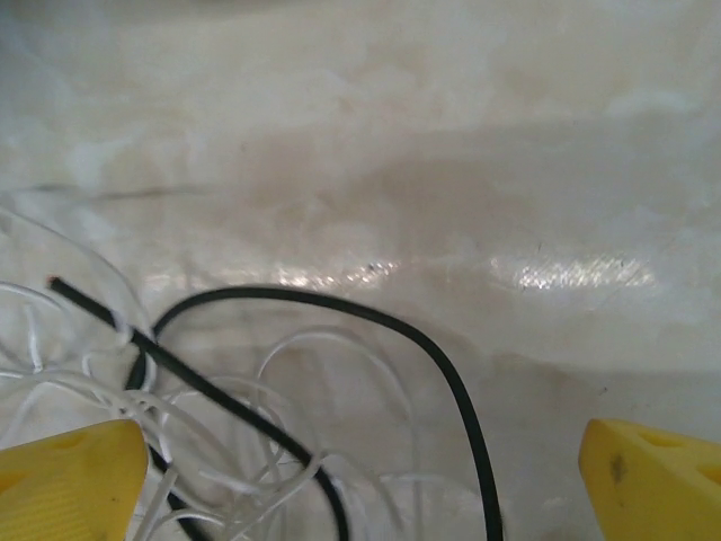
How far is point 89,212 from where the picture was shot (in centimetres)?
13.3

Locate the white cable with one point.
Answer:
(227, 451)

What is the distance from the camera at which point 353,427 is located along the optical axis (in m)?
0.12

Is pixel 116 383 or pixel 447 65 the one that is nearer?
pixel 447 65

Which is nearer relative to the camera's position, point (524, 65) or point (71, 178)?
point (524, 65)

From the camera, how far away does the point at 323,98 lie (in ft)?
0.39

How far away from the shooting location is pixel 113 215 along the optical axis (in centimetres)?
13.1

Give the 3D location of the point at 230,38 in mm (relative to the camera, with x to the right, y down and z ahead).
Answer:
(-36, -66, 123)

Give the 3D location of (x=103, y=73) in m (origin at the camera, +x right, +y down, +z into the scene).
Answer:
(-0.076, -0.059, 0.129)

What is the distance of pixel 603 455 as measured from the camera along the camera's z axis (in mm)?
87

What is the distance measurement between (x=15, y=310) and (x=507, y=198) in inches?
6.00

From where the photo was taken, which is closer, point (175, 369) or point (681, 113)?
point (681, 113)

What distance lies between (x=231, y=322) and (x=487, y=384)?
0.07 metres

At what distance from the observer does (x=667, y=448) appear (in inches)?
3.00

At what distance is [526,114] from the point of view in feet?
0.37

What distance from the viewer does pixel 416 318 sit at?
119 mm

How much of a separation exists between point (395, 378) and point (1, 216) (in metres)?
0.13

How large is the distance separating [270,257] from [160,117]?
0.171 ft
